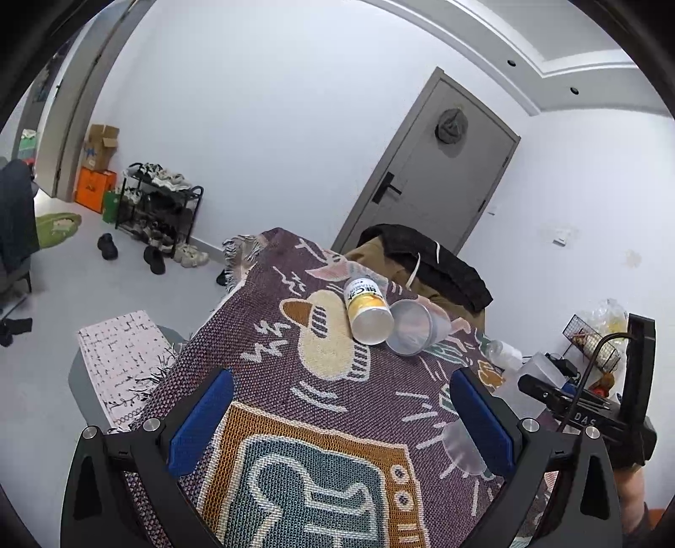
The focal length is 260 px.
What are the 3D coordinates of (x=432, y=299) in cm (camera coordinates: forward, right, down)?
(84.8, 31.5, 2.1)

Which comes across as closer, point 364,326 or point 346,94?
point 364,326

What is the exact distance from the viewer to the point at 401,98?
1370 mm

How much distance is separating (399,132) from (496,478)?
183.2 cm

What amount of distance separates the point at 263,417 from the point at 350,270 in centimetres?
39.9

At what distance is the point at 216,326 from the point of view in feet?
0.688

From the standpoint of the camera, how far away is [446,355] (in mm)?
495

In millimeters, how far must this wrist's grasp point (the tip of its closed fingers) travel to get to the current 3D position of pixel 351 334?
254

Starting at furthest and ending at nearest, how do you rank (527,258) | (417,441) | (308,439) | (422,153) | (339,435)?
(422,153), (527,258), (417,441), (339,435), (308,439)

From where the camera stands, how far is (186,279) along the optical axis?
143.2 centimetres

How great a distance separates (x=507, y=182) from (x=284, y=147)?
1644mm

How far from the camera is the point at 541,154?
1.220 m

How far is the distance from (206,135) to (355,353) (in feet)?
6.049

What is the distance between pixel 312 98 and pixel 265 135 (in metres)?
0.405

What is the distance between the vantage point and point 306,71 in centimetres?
125.4

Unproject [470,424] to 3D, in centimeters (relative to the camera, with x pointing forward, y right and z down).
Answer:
(8.5, 5.2, 5.3)

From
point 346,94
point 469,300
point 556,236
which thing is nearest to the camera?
point 469,300

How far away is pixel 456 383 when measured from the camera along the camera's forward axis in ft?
0.334

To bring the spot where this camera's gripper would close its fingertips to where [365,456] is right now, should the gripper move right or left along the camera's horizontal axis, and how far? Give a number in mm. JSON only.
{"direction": "right", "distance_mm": 23}

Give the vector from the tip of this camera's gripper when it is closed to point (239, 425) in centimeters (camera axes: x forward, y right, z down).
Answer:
(4.1, -7.8, 6.8)

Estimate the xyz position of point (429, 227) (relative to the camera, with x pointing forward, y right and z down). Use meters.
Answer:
(1.797, 0.657, -0.483)

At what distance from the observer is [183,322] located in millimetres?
1144

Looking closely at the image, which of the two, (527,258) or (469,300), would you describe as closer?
(469,300)

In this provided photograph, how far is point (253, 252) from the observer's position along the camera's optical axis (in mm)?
481

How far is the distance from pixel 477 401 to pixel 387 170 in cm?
177.1

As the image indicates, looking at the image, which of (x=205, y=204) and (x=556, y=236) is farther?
(x=205, y=204)

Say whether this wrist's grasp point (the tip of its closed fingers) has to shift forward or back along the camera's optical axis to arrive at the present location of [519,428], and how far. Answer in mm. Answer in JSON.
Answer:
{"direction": "back", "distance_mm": 69}
